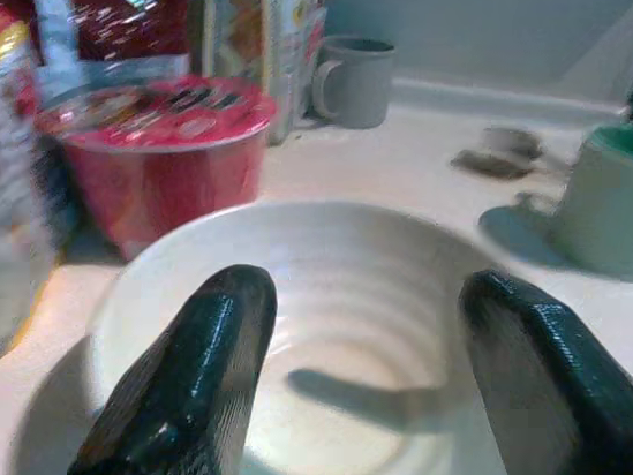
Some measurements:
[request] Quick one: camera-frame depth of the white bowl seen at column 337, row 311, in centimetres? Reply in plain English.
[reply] I'd estimate 22.4 cm.
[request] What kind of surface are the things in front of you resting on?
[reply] A pale, flat countertop or table
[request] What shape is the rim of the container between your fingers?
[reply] Round
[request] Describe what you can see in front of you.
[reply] A white bowl sits between my two dark gripper fingers on a pale surface. Behind it on the left are a red lidded tub and some packages, with a grey mug further back. On the right are a pale green cup and a small blurry object.
